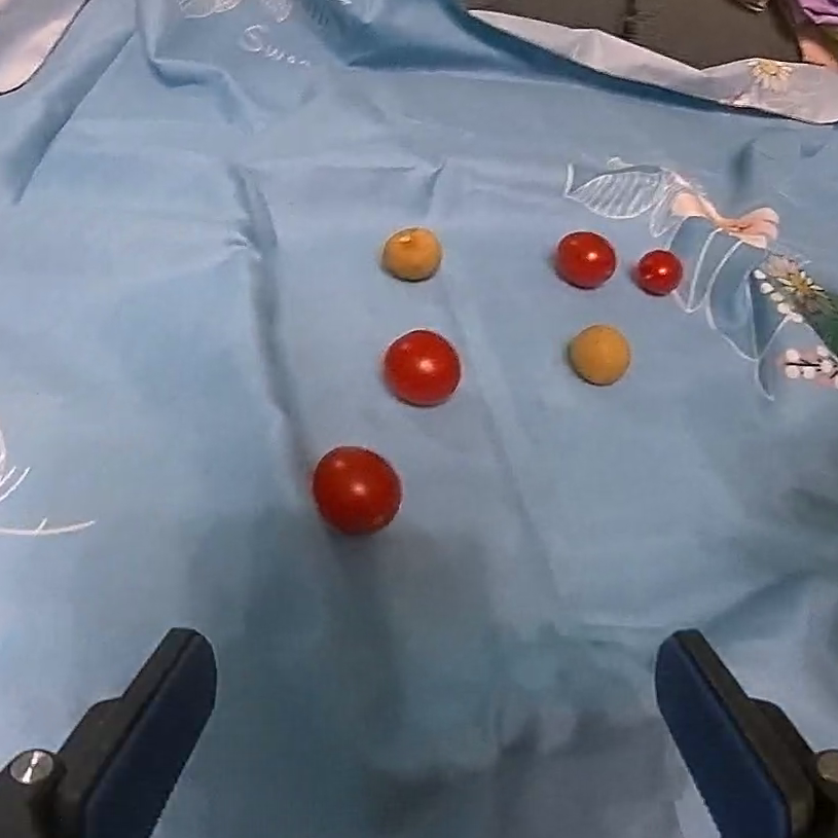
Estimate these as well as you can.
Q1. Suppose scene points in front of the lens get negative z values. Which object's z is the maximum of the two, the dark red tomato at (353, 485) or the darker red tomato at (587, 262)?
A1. the dark red tomato

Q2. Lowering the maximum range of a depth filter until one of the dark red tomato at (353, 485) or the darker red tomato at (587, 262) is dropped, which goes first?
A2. the darker red tomato

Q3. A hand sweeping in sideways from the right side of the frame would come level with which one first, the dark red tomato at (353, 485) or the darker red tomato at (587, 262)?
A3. the darker red tomato

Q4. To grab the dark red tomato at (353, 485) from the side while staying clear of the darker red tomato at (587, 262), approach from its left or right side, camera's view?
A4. left

